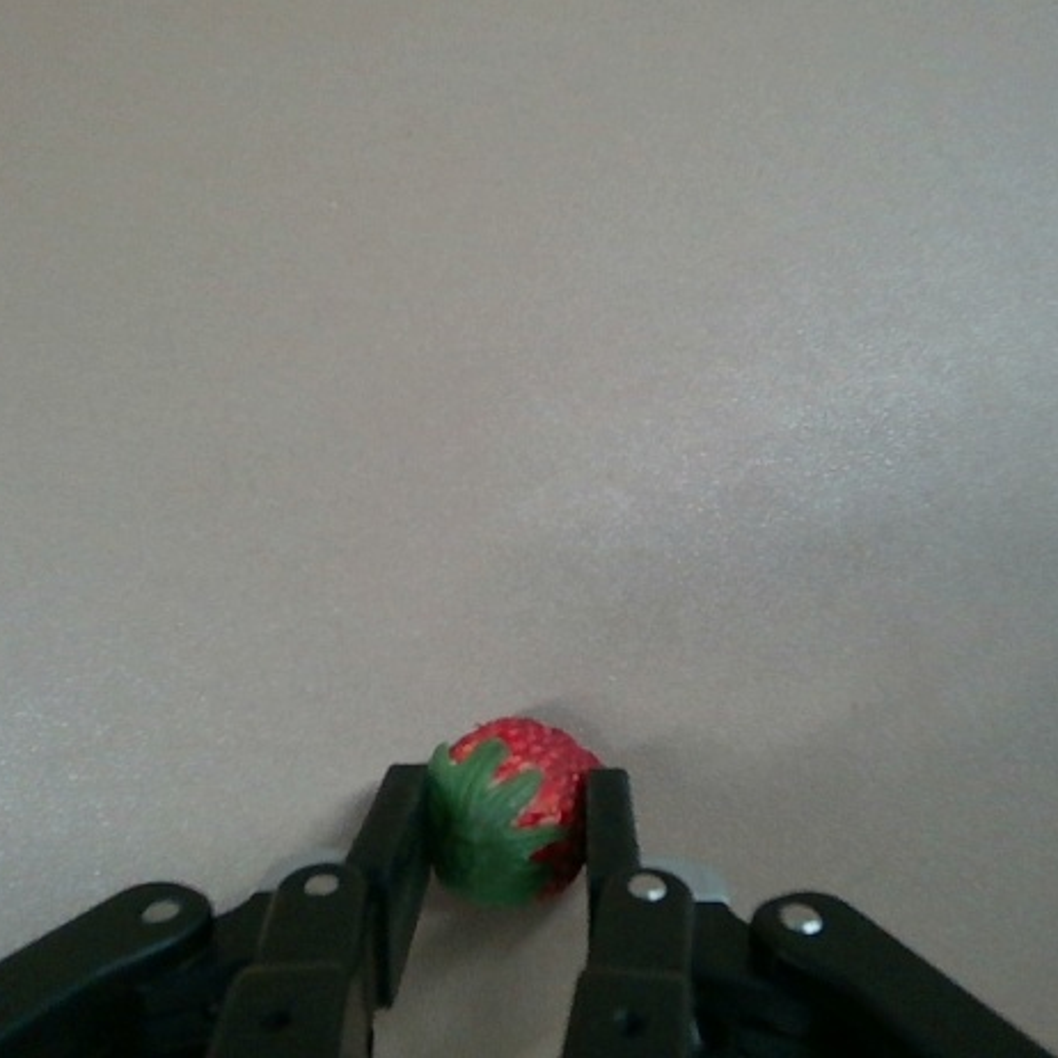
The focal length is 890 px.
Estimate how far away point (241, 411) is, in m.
0.180
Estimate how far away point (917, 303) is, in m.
0.203
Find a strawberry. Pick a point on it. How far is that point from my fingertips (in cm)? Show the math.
Where the fingertips would meet: at (505, 853), depth: about 16.4 cm
Strawberry: at (502, 811), depth: about 14.4 cm
Ahead = object depth - fingertip depth = 14.4 - 16.4 = -2.0 cm
Right of the fingertips: about 0.1 cm
Down from the fingertips: about -1.4 cm
Straight-line distance = sqrt(ahead^2 + right^2 + down^2) = sqrt((-2.0)^2 + 0.1^2 + (-1.4)^2) = 2.4 cm
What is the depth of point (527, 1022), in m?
0.162
